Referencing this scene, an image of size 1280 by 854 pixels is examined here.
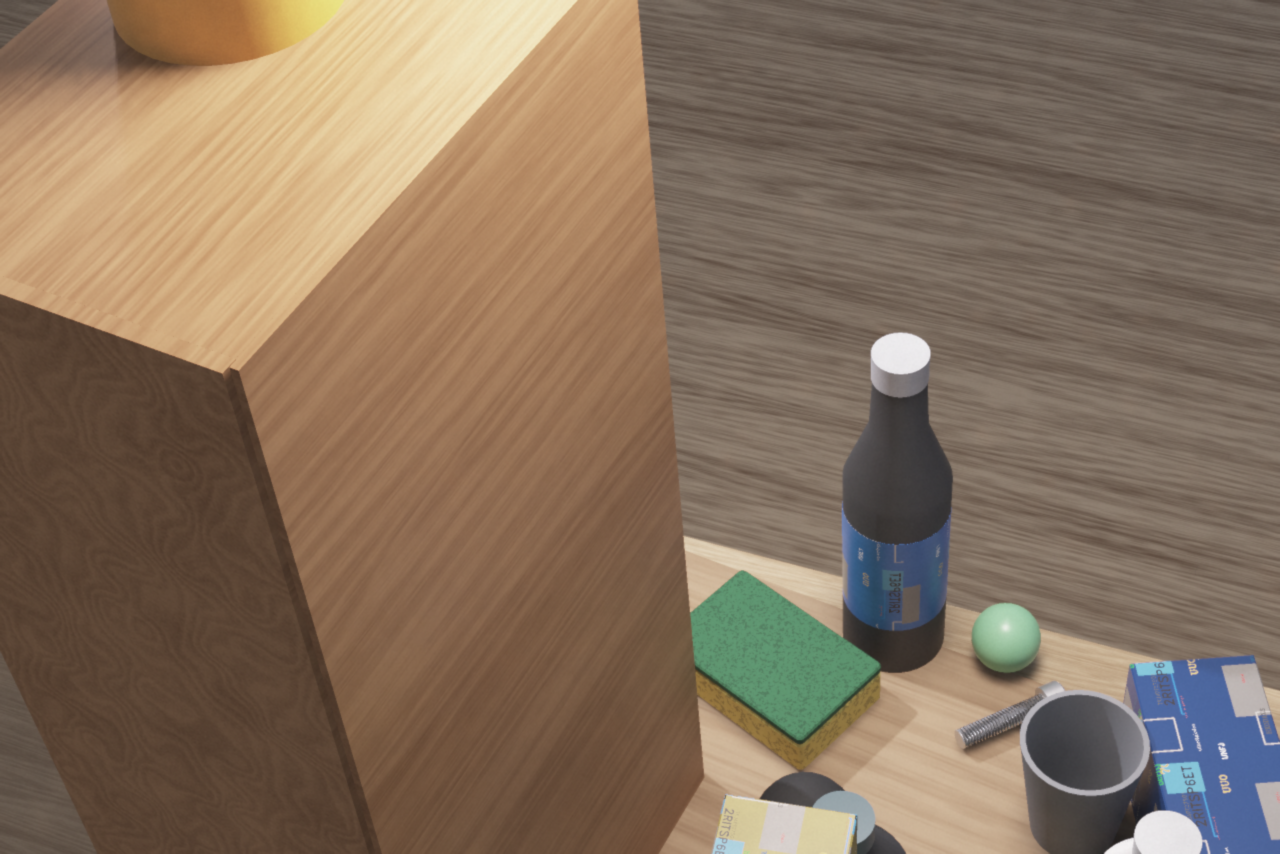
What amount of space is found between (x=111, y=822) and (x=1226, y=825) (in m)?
0.542

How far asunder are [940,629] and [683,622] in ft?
0.694

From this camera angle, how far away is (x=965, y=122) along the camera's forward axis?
2.994 metres

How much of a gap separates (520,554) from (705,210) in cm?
208.6

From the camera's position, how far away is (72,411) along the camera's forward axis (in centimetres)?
68.6

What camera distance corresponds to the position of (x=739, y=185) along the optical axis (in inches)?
115.43

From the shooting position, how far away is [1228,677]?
1.097 meters

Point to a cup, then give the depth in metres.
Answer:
[1080, 759], 1.122 metres

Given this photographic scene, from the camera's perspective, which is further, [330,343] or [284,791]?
[284,791]

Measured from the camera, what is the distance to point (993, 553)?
7.974ft

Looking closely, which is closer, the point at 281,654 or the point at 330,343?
the point at 330,343

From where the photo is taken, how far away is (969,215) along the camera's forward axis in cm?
285.2

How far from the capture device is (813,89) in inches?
121.02

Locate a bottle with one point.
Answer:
(896, 516)

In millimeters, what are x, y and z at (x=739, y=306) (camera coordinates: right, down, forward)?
(133, -161, 2757)

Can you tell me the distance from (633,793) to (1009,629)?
25.1 cm

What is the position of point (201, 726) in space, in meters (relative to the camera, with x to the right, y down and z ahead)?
(-0.172, 0.117, 0.810)

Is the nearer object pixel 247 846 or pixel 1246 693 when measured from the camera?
pixel 247 846

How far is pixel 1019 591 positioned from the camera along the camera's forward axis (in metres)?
2.388
